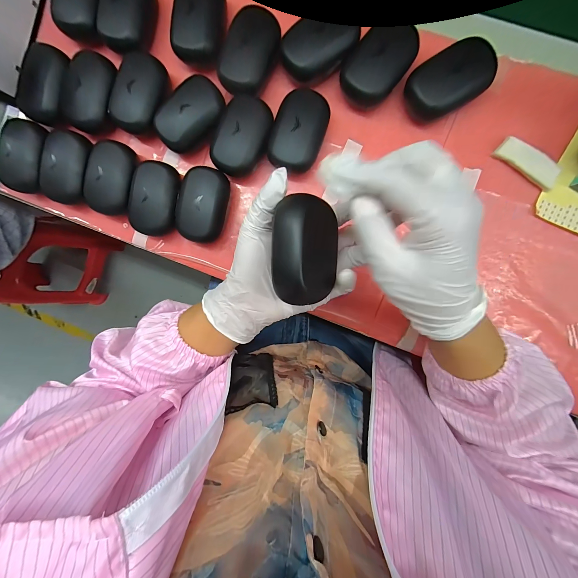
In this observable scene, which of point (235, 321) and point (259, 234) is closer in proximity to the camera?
point (259, 234)

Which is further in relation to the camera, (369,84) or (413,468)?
(369,84)

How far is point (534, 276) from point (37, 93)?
618 millimetres

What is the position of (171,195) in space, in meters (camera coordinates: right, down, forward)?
(-0.140, -0.111, 0.306)

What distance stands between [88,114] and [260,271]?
30.1cm

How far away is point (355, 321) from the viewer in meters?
0.327

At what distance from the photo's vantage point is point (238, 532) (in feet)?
0.463

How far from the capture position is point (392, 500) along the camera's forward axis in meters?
0.175

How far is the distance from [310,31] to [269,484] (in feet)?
1.338

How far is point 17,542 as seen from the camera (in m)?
0.114

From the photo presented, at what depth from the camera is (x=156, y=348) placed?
0.242m

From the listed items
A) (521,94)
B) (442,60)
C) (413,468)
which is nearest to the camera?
(413,468)

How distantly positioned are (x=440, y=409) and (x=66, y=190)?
492 mm

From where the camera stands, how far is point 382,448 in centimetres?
20.3

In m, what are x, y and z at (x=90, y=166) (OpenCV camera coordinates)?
(-0.234, -0.145, 0.302)

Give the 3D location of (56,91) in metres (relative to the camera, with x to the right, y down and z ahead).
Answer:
(-0.277, -0.235, 0.305)

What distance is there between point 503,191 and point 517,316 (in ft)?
0.469

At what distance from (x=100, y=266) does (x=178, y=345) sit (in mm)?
1090

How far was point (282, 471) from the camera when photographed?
0.587ft

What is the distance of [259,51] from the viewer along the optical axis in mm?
276

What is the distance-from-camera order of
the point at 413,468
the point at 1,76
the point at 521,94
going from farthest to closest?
the point at 1,76
the point at 521,94
the point at 413,468

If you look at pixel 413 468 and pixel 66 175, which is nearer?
pixel 413 468

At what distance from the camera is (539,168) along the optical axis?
27.5 centimetres
